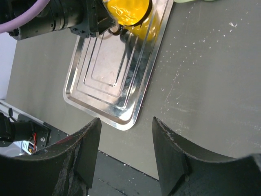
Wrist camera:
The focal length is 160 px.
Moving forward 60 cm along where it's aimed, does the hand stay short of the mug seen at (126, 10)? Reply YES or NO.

NO

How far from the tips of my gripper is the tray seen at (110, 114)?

about 243 mm

